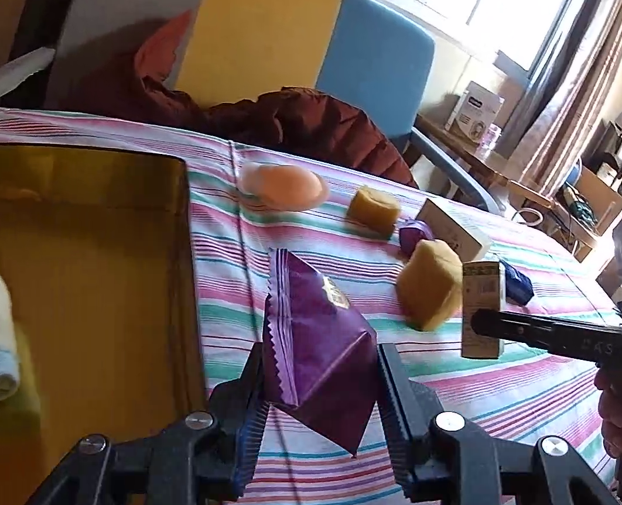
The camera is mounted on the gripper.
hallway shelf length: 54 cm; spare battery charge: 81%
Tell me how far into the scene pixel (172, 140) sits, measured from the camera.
About 16.0 inches.

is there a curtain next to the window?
yes, there is

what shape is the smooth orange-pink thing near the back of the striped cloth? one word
oval

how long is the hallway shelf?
54 cm

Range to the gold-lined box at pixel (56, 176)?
9.4 inches or so.

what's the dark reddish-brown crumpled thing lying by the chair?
it looks like a piece of puffy, quilted fabric, maybe a jacket.

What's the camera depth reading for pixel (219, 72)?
Roughly 33.7 inches from the viewpoint.

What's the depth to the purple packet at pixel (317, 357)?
Maybe 3.9 inches.

